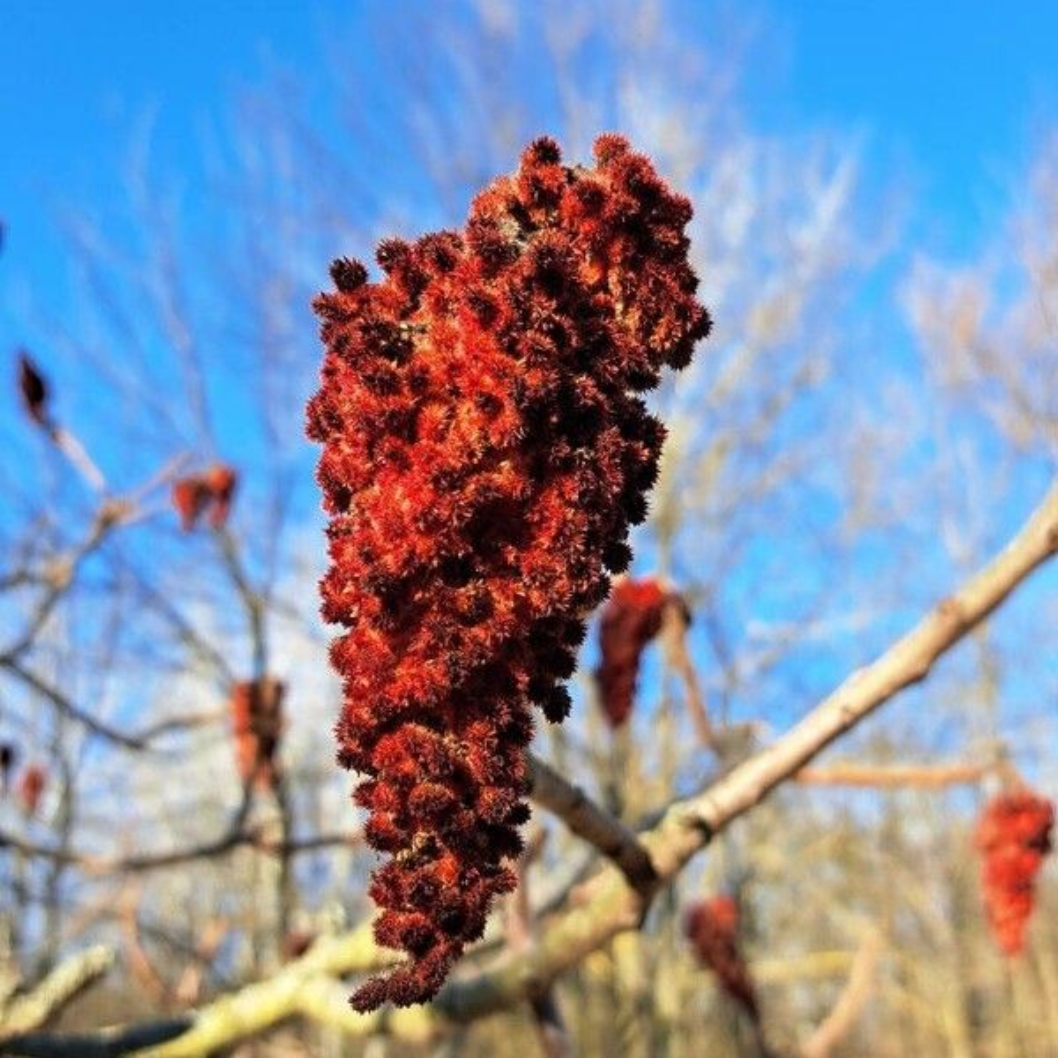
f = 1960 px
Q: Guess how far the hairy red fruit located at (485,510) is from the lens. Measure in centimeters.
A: 37.1 centimeters.
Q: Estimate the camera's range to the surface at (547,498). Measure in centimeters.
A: 37.3 centimeters.
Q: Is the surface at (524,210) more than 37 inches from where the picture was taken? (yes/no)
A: No.
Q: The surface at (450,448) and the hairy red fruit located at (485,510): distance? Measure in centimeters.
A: 1.3 centimeters.
